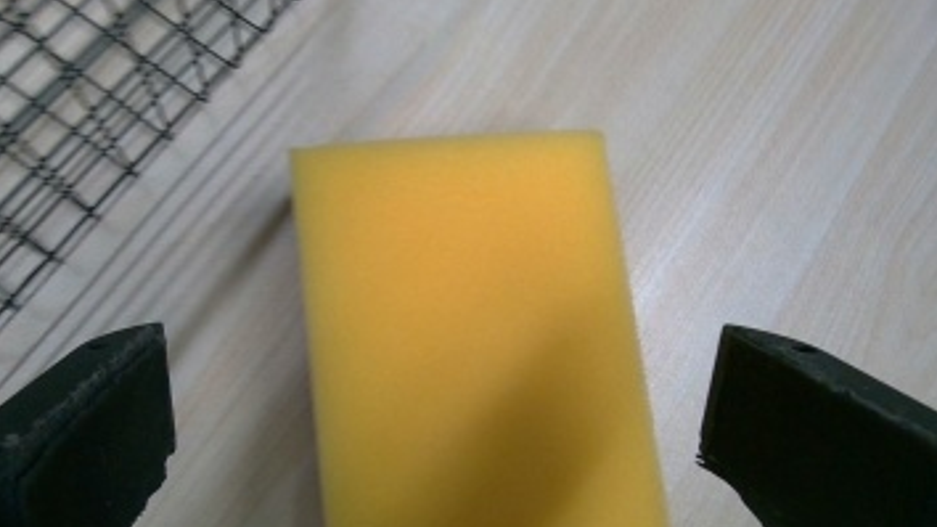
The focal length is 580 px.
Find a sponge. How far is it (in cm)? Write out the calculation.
Position in the image: (496, 515)
Edge pixels: (316, 402), (640, 370)
Size in the image = √((640 − 316)² + (402 − 370)²) = 326 px
Real size ≈ 6.6 cm
Depth = focal length × real size / size in the image = 580 × 6.6 / 326 = 11.7 cm
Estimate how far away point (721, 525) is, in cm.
14.8
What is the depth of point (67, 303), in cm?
13.5
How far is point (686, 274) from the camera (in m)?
0.157
